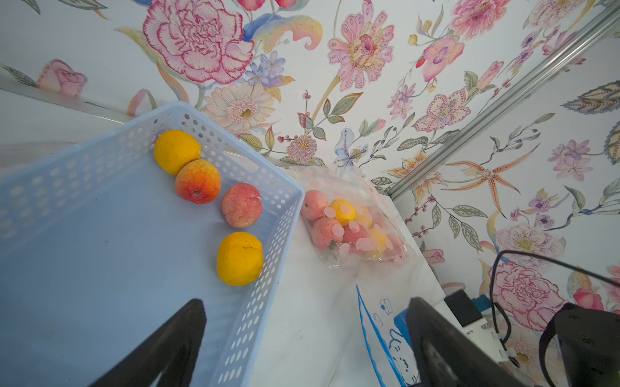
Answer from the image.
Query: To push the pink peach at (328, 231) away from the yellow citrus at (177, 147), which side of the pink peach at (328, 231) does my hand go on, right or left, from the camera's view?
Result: left
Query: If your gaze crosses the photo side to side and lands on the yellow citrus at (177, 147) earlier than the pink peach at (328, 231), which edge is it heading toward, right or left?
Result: right
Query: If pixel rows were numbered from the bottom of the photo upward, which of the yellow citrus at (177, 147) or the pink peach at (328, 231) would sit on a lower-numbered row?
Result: the pink peach
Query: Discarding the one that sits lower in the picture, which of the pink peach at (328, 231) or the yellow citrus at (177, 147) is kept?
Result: the yellow citrus
